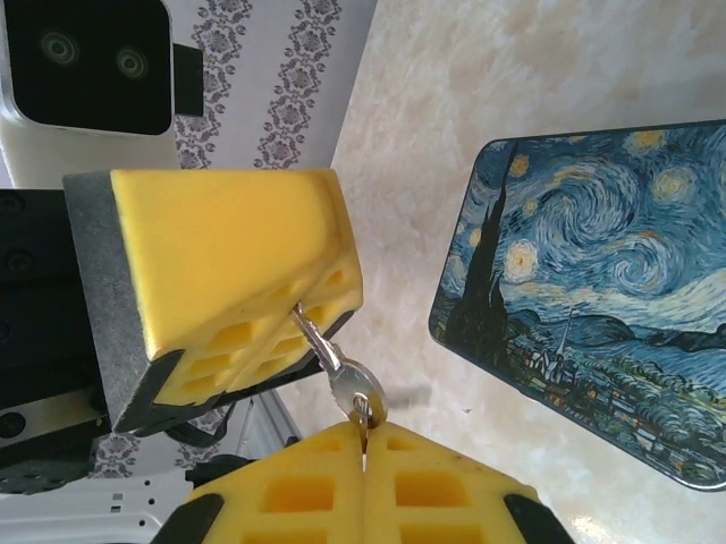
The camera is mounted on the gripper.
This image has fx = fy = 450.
<question>Which sits in front relative to the camera, the spot at x=309, y=178 or the spot at x=694, y=422?</question>
<answer>The spot at x=309, y=178</answer>
<question>Which is farther away in this picture, the small silver key at pixel x=346, y=380 or the spot at x=273, y=224?</question>
<answer>The small silver key at pixel x=346, y=380</answer>
<question>Roughly how far is the small silver key at pixel x=346, y=380 from the spot at x=694, y=422 in the actual scene? (in millimeters) A rough figure will do. Write numbers in words.</question>
<answer>One hundred thirty-two millimetres</answer>
